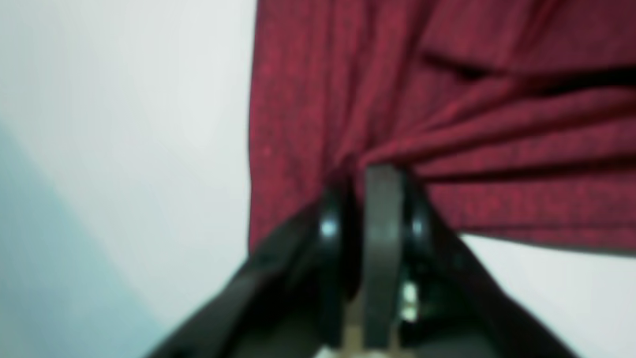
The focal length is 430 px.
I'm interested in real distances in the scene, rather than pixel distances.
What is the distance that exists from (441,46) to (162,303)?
0.440 ft

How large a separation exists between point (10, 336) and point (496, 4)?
24.2cm

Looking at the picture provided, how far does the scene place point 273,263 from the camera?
0.279ft

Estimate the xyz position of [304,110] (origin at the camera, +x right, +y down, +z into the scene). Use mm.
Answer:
(-3, -19, 123)

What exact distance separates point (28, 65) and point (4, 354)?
0.14 m

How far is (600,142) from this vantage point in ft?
0.31

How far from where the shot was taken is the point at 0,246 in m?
0.20

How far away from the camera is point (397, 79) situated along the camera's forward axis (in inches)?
4.43

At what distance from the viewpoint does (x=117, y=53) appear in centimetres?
15.8

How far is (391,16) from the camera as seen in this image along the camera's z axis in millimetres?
112

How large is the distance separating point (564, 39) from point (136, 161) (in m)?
0.14

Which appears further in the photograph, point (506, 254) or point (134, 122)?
point (134, 122)

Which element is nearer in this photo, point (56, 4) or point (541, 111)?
point (541, 111)

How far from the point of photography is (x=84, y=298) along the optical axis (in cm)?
18.3

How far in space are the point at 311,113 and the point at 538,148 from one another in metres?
0.06

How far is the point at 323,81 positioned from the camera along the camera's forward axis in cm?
12.2

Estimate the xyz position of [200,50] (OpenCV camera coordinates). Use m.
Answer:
(-0.036, -0.040, 0.144)

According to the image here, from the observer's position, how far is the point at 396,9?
11.2 centimetres

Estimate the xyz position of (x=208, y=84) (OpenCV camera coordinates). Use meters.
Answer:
(-0.034, -0.029, 0.144)

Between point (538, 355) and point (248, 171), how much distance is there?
10.4cm

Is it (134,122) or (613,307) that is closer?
(613,307)
